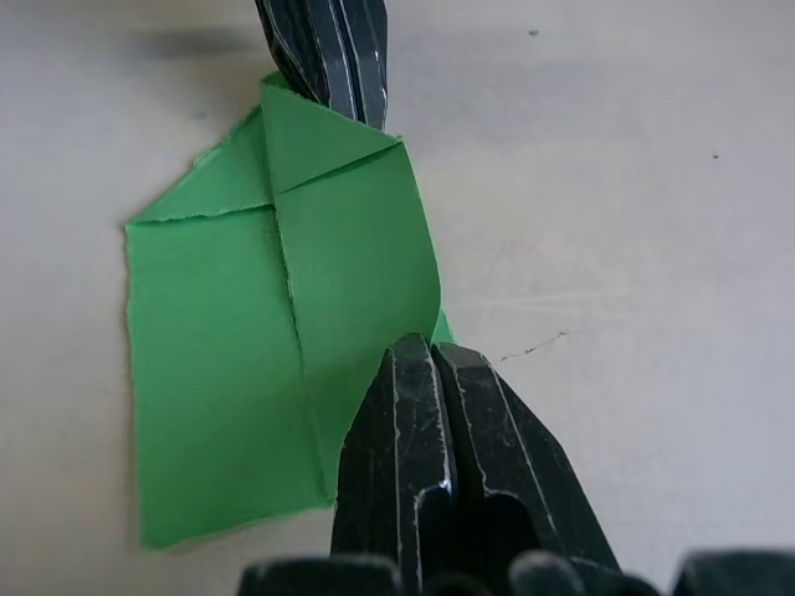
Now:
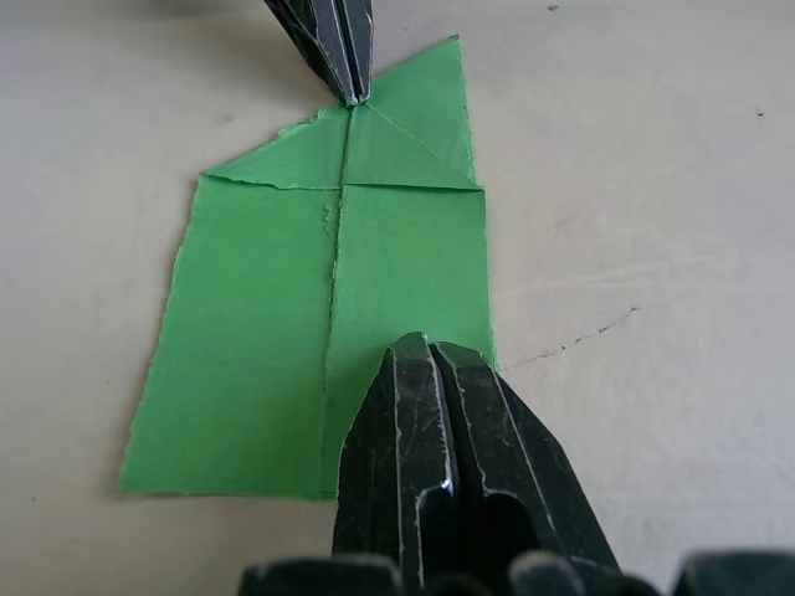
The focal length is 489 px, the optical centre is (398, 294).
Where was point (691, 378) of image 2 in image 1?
[606, 400]
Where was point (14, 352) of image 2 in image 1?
out of view
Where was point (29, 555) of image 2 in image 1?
out of view
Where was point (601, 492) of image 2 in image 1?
hidden
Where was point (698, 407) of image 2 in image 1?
[609, 428]
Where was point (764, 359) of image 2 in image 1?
[675, 387]
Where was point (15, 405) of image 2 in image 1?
out of view
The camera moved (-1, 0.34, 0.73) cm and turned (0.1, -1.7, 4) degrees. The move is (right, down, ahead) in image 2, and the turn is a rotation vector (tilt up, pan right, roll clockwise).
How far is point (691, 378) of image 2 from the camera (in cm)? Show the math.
In image 1: (606, 400)
Lens distortion: small
With the camera's turn undone = (606, 400) rotated by (-0.1, 1.7, -4) degrees = (630, 387)
Shift in x = 630 - 691 = -61 px
Pixels from centre = 630 - 398 = 232 px
Depth = (focal length * move right - pixels from centre * move ahead) / shift = (489 * (-1) - 232 * 0.73) / (-61) = (-489 - 169.36) / (-61) = -658.36 / (-61) = 10.8 cm
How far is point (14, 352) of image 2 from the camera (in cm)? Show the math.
In image 1: out of view, so can't triangulate
Estimated depth ≈ 10.1 cm
